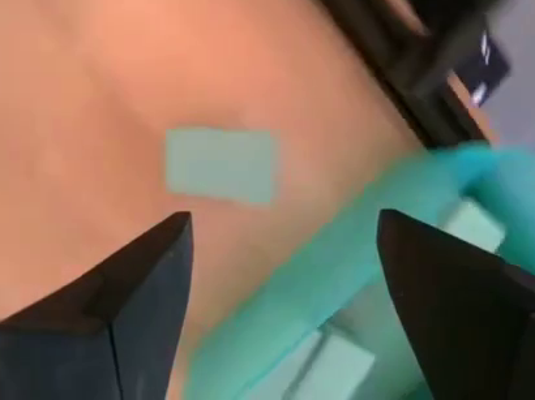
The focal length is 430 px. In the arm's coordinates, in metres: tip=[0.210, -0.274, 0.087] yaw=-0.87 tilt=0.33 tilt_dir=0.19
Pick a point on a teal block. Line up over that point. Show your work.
Teal block: at (221, 163)
Where the gripper would land: (235, 192)
Gap right in the picture ≈ -0.006 m
Gap up in the picture ≈ 0.013 m
Picture right, in the arm's axes = (cos(yaw), sin(yaw)) = (cos(-0.87), sin(-0.87)) = (0.645, -0.764)
Picture up, in the arm's axes = (-sin(yaw), cos(yaw)) = (0.764, 0.645)
Move = gap right × picture right + gap up × picture up = -0.006 × (0.645, -0.764) + 0.013 × (0.764, 0.645) = (0.006, 0.013) m
Goal = tip + move = (0.210, -0.274) + (0.006, 0.013) = (0.216, -0.261) m
Distance to move = √(0.006² + 0.013²) = 0.014 m
Lined up to begin with (within 0.02 m)? 0.014 < 0.02, so yes
